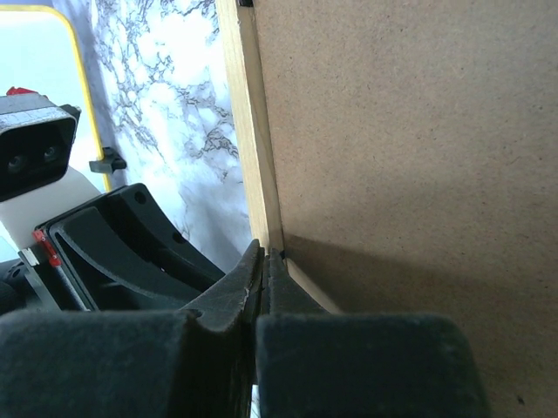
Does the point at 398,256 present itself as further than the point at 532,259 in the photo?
Yes

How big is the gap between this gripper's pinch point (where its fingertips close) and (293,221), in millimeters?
19

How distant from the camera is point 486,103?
0.076 meters

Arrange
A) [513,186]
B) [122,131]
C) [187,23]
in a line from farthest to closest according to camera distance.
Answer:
[122,131] → [187,23] → [513,186]

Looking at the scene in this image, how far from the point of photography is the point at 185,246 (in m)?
0.201

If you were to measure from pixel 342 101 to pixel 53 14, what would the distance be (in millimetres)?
380

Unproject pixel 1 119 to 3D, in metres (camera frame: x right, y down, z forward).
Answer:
(-0.118, -0.039, 0.142)

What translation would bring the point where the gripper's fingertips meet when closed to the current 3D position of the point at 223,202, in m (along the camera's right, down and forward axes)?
(-0.031, -0.025, 0.067)

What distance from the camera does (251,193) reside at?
157mm

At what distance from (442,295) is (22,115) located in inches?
7.23

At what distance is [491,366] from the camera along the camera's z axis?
0.095 meters

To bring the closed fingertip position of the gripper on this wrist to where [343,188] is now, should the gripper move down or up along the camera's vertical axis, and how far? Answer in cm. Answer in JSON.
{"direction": "up", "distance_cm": 2.8}

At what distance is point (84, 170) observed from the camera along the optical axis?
416 millimetres

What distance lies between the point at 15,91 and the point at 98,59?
248 mm

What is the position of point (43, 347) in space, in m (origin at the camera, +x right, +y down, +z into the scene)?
(-0.023, 0.013, 0.032)

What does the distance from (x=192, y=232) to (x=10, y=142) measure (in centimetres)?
14.9

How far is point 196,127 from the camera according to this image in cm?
21.5

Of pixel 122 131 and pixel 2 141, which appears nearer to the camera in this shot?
pixel 2 141

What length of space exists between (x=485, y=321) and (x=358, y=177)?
5.5 cm

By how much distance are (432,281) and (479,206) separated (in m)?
0.029

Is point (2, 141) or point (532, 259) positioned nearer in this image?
point (532, 259)

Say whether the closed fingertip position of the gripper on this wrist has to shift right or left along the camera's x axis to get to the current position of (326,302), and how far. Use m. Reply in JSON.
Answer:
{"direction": "right", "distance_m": 0.025}

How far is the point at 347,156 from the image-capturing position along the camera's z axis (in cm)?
11.3

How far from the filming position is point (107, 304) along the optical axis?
173 mm

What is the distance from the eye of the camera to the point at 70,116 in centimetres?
16.9

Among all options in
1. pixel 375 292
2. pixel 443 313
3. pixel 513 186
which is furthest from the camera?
pixel 375 292

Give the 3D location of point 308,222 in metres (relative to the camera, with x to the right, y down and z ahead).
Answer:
(0.011, 0.005, 0.142)
